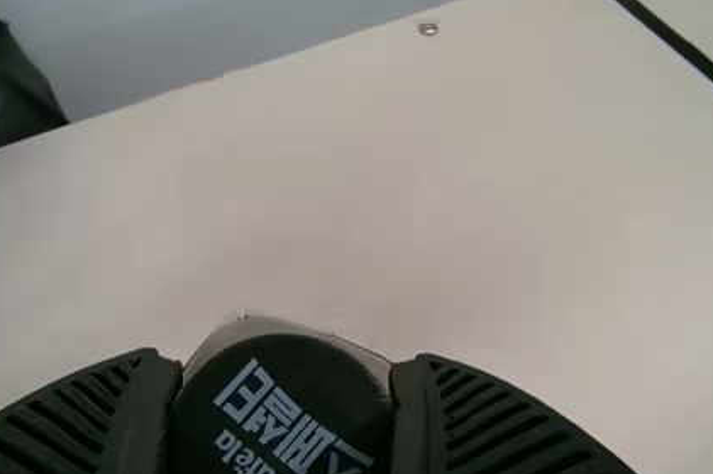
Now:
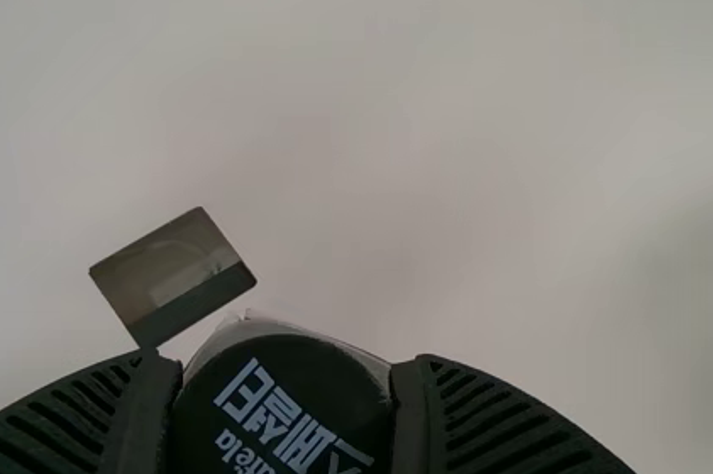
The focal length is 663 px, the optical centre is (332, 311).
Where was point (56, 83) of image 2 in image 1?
[204, 205]
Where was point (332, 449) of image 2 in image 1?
moved
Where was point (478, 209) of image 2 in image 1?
[589, 357]
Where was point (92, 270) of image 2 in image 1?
hidden
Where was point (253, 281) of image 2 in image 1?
hidden
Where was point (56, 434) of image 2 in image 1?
on the gripper
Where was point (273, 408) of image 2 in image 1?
moved
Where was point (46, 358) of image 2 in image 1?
hidden
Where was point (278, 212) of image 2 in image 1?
[403, 344]
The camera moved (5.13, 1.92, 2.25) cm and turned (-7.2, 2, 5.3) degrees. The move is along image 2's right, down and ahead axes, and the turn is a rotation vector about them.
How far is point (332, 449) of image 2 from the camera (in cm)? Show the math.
Same point in image 1: it moved, so can't triangulate
Estimated depth ≈ 10.5 cm
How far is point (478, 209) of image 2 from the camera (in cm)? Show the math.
Same point in image 1: (589, 357)
Lens distortion: small
With the camera's turn undone = (589, 357) rotated by (7.2, -2, -5.3) degrees = (562, 251)
Parallax in x = 562 - 478 = 84 px
Pixels from centre = 562 - 332 = 230 px
Depth = (focal length · move right - pixels from centre · move ahead) / parallax = (663 · 5.13 - 230 · 2.25) / 84 = (3401.19 - 517.5) / 84 = 2883.69 / 84 = 34.3 cm
